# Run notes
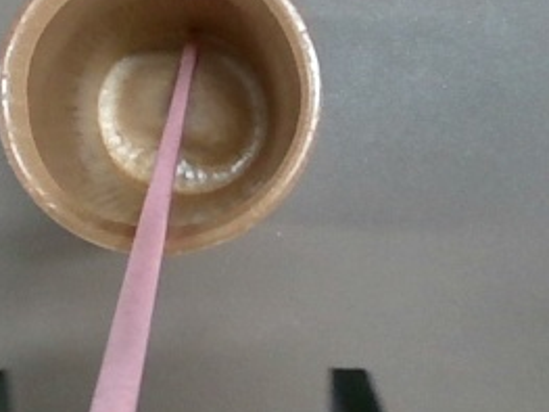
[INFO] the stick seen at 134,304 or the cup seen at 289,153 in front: stick
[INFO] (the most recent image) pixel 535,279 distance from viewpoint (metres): 0.333
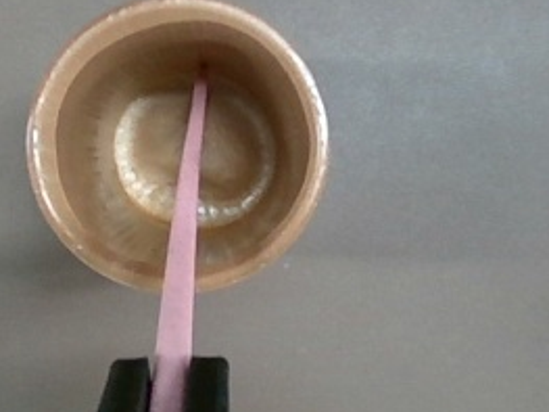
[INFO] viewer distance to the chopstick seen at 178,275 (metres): 0.189
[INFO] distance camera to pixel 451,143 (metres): 0.343
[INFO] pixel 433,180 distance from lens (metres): 0.344
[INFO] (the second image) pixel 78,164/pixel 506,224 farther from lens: pixel 506,224
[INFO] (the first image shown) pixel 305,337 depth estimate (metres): 0.331
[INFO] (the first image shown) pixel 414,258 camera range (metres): 0.330
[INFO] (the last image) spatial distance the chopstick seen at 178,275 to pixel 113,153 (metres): 0.154
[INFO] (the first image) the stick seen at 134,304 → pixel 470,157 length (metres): 0.207
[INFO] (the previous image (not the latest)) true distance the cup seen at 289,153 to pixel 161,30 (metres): 0.110
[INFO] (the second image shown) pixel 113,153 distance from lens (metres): 0.331
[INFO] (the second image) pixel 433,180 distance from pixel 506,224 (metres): 0.035
